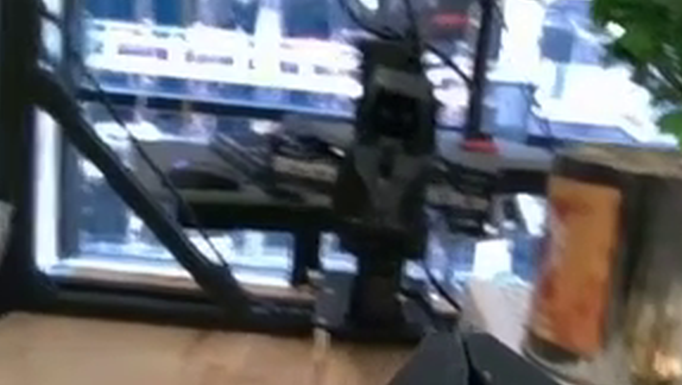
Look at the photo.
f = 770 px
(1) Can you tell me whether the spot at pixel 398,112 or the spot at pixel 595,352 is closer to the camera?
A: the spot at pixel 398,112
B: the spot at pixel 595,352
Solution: B
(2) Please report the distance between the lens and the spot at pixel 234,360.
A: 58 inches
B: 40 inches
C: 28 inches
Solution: C
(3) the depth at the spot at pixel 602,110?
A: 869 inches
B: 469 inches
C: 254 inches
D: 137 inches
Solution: D
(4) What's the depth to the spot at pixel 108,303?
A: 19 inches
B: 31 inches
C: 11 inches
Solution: B
